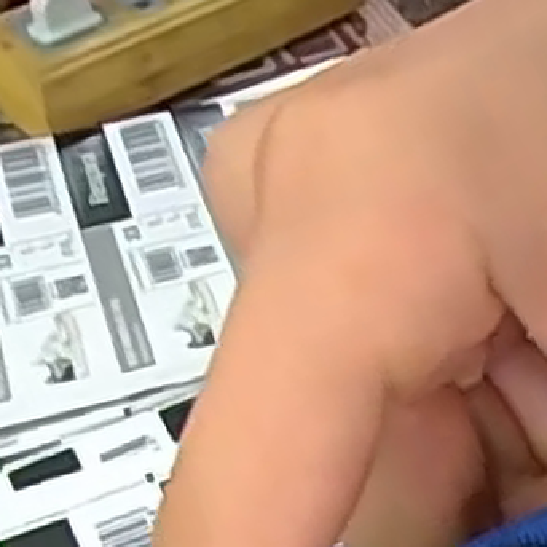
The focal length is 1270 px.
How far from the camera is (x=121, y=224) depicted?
43.9 cm

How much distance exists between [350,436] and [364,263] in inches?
0.68

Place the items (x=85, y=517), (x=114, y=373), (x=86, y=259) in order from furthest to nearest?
(x=86, y=259), (x=114, y=373), (x=85, y=517)

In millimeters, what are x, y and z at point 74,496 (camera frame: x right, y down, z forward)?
(-52, 59, 337)

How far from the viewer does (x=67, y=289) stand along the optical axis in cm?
42.1

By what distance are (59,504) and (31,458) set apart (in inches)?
0.77

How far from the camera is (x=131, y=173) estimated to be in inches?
18.05

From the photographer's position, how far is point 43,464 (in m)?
0.344

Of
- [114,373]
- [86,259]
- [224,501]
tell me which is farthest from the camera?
[86,259]

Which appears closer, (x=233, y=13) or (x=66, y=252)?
(x=66, y=252)

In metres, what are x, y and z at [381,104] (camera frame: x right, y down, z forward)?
(0.011, -0.017, 0.133)

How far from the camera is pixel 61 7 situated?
477mm

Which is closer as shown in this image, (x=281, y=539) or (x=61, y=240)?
(x=281, y=539)

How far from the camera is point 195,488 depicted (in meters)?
0.128

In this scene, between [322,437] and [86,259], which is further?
[86,259]

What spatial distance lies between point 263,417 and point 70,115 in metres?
0.379

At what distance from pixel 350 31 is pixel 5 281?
0.200 m

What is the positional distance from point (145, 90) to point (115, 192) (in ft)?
0.184

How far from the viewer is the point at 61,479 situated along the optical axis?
0.341 m

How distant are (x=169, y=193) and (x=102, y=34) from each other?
71 mm

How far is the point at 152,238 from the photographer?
1.429 ft

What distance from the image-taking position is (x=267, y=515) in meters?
0.126

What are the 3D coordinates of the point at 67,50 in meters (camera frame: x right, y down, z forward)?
(-0.074, -0.080, 0.476)
